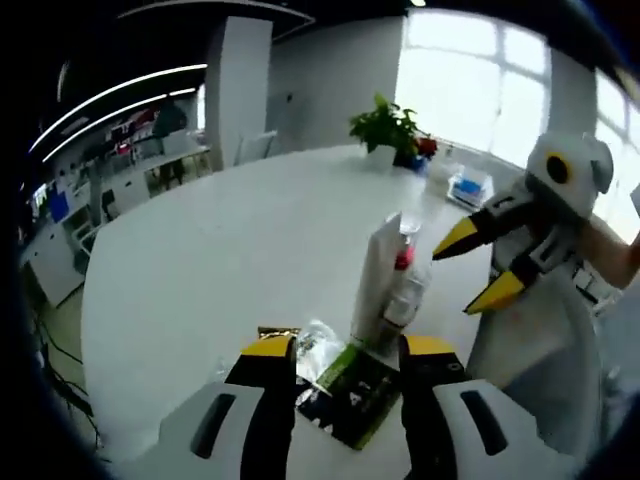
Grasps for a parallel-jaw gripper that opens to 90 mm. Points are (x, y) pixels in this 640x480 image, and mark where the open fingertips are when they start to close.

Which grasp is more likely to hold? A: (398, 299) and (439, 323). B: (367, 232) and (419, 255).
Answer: B

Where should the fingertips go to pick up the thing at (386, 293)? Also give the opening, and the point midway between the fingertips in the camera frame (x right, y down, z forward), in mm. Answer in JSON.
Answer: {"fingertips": [[368, 232], [419, 254]], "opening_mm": 54, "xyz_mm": [49, -3, 192]}

